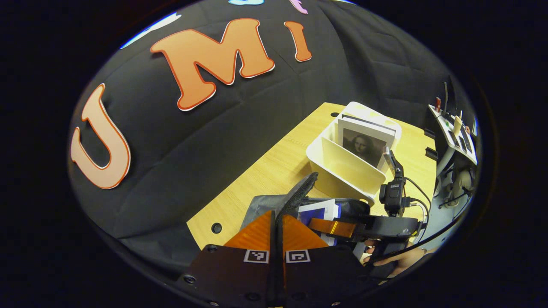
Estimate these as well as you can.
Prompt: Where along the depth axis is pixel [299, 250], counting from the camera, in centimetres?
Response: Somewhere near 6.9 centimetres.

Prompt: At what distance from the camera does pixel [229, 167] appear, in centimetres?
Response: Around 53.5 centimetres.

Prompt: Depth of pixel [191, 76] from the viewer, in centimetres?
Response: It's roughly 25.2 centimetres from the lens.

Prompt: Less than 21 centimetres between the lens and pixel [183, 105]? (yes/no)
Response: no

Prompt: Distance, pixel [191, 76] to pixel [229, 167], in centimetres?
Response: approx 40.7 centimetres

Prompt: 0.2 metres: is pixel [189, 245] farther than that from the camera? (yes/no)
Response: yes

